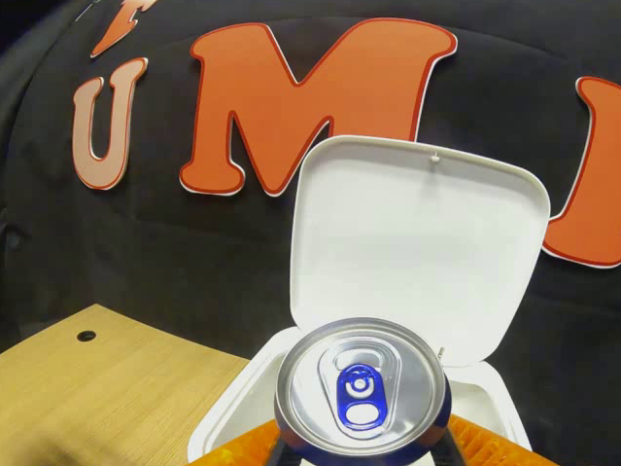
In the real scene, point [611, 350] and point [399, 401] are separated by 54 cm, point to point.
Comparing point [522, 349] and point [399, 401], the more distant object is point [522, 349].
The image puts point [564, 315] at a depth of 33 cm.
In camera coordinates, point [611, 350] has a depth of 30 cm.
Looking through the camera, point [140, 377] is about 53 cm away.
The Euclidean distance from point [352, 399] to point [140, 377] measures 66 cm.
